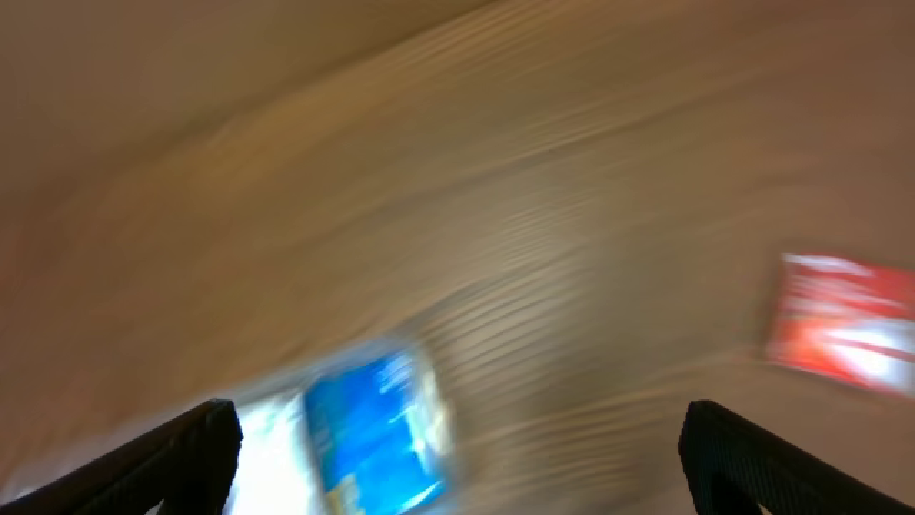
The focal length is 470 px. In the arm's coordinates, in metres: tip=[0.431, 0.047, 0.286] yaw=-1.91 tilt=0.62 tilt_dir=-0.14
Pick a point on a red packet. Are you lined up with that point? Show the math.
Red packet: at (847, 326)
Spot straight below the gripper: (505, 361)
Offset right in the image ≈ 0.240 m
Offset up in the image ≈ 0.026 m
Image right, in the arm's axes = (cos(yaw), sin(yaw)) = (cos(-1.91), sin(-1.91)) = (-0.333, -0.943)
Image up, in the arm's axes = (-sin(yaw), cos(yaw)) = (0.943, -0.333)
Move = offset right · image right + offset up · image up = 0.240 · (-0.333, -0.943) + 0.026 · (0.943, -0.333) = (-0.055, -0.235) m
Target = tip + move = (0.431, 0.047) + (-0.055, -0.235) = (0.376, -0.188) m
Length of the move = √((-0.055)² + (-0.235)²) = 0.241 m
Lined up (within 0.02 m)? 0.241 ≥ 0.02, so no
